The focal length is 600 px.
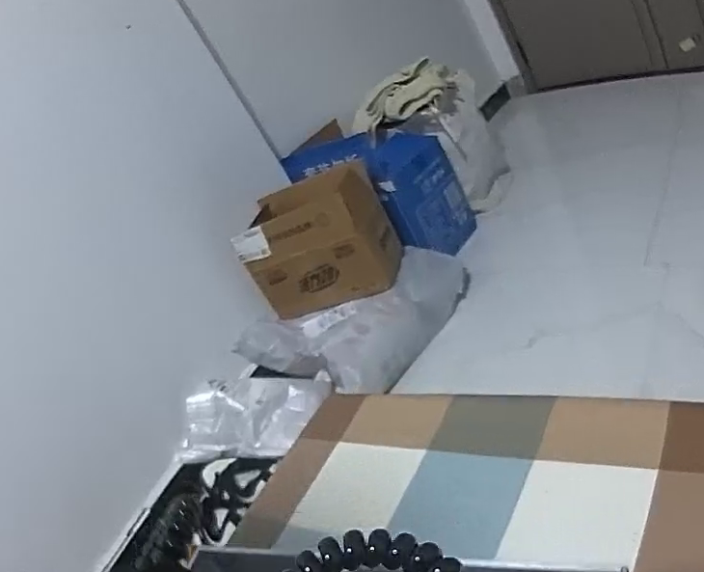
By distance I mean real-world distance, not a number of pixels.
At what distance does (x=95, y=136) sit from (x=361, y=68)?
875 mm

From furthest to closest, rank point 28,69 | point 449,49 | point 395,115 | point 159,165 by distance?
point 449,49 → point 395,115 → point 159,165 → point 28,69

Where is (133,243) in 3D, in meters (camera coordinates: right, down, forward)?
(-0.410, -0.098, 1.084)

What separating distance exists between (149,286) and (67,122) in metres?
0.362

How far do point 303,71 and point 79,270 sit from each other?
2.618 feet

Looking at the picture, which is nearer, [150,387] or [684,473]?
[684,473]

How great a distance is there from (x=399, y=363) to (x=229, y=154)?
23.49 inches

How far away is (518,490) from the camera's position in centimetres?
26.1

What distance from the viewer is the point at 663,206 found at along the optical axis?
3.992 ft

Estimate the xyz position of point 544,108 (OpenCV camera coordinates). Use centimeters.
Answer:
(70.3, -71.3, 213.5)

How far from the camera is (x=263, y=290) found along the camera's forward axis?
1.209 m

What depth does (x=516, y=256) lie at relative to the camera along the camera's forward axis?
1297 mm

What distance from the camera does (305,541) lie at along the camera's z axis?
0.965 ft

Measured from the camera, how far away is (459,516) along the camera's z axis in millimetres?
264

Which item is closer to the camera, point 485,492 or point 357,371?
point 485,492

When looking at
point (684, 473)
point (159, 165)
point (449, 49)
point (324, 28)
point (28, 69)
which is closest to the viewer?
point (684, 473)

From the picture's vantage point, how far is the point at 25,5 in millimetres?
925

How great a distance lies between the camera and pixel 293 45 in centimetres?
147.0

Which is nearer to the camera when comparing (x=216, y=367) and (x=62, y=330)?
(x=62, y=330)

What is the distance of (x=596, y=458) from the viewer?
0.255m

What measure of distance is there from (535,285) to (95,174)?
34.51 inches

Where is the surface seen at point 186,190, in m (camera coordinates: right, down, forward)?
(-0.333, -0.208, 1.186)

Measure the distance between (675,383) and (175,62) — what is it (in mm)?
1129
